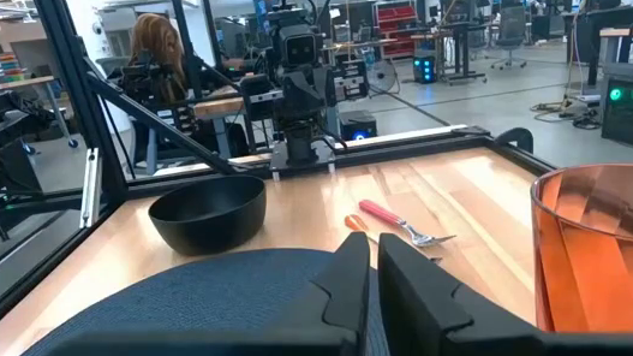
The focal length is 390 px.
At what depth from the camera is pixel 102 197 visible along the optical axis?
77.1 cm

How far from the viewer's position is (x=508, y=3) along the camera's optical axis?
4.68 meters

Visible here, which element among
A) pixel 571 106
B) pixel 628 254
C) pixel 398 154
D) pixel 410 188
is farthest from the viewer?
pixel 571 106

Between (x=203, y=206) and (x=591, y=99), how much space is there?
4.08 m

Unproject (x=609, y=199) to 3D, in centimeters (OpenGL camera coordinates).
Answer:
(16.6, -1.2, -20.9)

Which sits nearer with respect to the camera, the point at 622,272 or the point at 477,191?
the point at 622,272

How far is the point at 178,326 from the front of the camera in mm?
371

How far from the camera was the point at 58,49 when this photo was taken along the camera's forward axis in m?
0.70

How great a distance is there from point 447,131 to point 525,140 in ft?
0.57

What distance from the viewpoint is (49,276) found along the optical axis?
53.6 centimetres

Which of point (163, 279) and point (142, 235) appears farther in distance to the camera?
point (142, 235)

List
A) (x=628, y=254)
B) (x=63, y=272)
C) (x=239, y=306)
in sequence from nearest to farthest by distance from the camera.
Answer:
(x=628, y=254) < (x=239, y=306) < (x=63, y=272)

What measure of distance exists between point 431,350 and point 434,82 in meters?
5.34

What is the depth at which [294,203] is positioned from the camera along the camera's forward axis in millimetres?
659

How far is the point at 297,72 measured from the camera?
59.5 centimetres

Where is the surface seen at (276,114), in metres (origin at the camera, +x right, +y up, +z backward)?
(-0.063, 0.102, -0.638)

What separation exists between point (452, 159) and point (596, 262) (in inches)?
24.72

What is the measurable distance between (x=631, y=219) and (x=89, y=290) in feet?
1.78

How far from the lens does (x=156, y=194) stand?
0.81 metres

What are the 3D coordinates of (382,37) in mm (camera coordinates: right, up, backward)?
(798, 1676, -4668)

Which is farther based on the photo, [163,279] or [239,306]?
[163,279]

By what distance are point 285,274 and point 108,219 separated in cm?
42.8

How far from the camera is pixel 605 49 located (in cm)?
339.0
